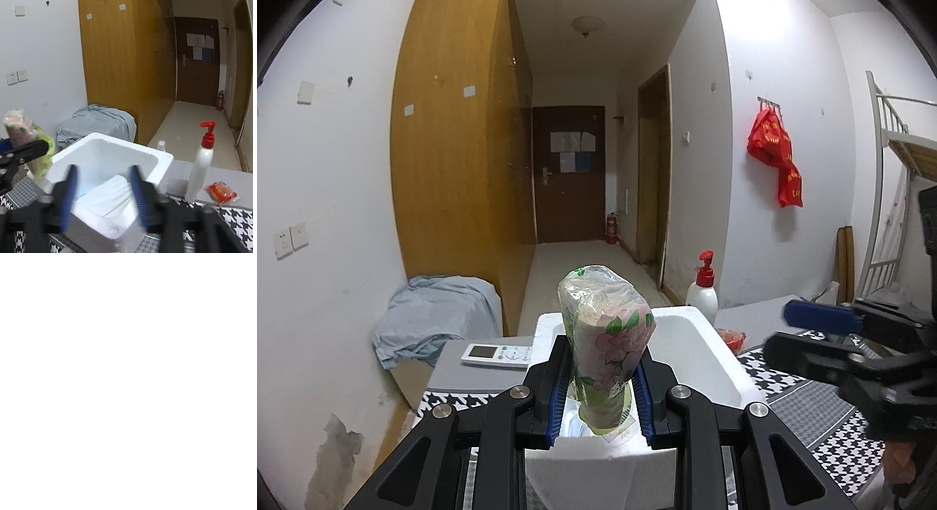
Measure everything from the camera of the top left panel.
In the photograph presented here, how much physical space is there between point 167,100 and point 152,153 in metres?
2.626

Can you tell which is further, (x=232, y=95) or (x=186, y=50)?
(x=186, y=50)

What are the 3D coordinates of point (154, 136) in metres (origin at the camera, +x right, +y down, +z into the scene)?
(0.394, 0.135, 2.183)

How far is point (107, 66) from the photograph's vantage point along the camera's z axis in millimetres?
1403

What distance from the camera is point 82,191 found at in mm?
309

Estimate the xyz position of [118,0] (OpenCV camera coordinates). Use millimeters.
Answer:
(-24, -1114, 1063)

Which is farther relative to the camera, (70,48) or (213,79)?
(213,79)

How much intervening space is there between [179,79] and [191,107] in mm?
747

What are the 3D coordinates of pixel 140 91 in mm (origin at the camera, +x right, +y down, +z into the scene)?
(138, -330, 1463)

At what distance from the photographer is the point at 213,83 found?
3.149m

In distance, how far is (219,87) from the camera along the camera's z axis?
3.111 meters

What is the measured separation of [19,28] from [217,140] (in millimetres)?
2578

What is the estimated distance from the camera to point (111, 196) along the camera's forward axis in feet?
0.872

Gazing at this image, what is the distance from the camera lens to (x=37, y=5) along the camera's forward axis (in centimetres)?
82.5

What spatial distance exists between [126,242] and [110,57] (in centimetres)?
143.5

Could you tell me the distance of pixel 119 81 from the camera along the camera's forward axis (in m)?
1.419

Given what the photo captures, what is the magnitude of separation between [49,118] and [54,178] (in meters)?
1.143

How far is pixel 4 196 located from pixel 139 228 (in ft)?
1.280

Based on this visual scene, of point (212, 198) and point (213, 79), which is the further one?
point (213, 79)

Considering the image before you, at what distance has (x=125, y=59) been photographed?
1302mm

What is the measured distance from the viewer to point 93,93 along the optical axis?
1604 mm

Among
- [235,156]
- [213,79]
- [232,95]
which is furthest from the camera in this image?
[213,79]

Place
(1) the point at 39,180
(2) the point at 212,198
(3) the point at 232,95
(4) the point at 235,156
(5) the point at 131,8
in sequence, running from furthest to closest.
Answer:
1. (3) the point at 232,95
2. (4) the point at 235,156
3. (5) the point at 131,8
4. (2) the point at 212,198
5. (1) the point at 39,180
